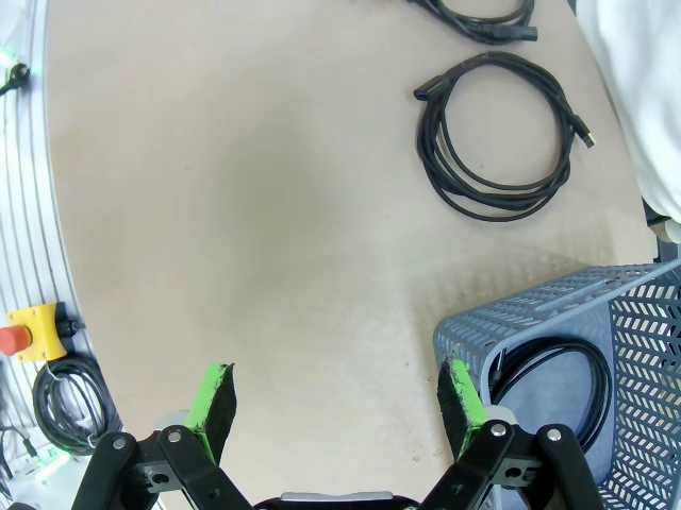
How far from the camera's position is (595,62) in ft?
1.086

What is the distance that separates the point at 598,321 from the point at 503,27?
0.311m

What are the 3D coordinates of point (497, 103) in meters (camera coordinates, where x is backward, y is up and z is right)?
(-0.324, 0.153, 0.150)

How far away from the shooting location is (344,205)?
31.8 cm

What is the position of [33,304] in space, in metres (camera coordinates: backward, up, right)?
(-0.433, -0.060, -0.448)

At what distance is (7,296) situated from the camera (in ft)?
1.406

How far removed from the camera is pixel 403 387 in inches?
12.86

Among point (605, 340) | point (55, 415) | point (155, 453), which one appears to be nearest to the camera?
point (155, 453)

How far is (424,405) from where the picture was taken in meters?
0.329

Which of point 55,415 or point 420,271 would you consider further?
point 55,415

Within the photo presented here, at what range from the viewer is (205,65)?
0.305 m

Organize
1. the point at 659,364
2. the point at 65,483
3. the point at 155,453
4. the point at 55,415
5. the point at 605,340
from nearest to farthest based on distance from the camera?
the point at 155,453, the point at 659,364, the point at 605,340, the point at 65,483, the point at 55,415

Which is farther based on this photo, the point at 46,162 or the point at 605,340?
the point at 46,162

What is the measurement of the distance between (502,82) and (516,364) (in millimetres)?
269

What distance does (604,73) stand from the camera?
32.8cm

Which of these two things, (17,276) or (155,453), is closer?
(155,453)

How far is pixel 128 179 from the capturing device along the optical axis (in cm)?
30.4

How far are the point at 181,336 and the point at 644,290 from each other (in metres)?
0.424

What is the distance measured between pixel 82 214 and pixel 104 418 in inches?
11.50

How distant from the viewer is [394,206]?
0.321 metres

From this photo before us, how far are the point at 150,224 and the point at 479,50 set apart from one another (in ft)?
1.148

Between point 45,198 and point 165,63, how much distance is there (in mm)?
303

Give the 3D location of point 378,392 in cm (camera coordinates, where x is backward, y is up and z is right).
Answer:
(-32.5, -11.4, 3.4)
